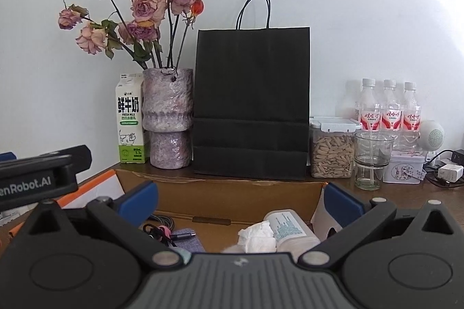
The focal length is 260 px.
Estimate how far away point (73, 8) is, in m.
0.49
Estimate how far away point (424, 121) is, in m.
0.56
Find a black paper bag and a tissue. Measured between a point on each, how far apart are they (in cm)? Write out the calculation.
Black paper bag: pixel (251, 87), depth: about 53.7 cm
Tissue: pixel (257, 238), depth: about 21.8 cm
Offset across the image: about 18.0 cm
Depth offset = 53.7 - 21.8 = 31.9 cm
Straight-line distance = sqrt(offset across the image^2 + depth offset^2) = sqrt(18.0^2 + 31.9^2) = 36.6 cm
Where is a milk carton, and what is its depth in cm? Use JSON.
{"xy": [133, 137], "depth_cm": 61.5}
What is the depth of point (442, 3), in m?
0.51
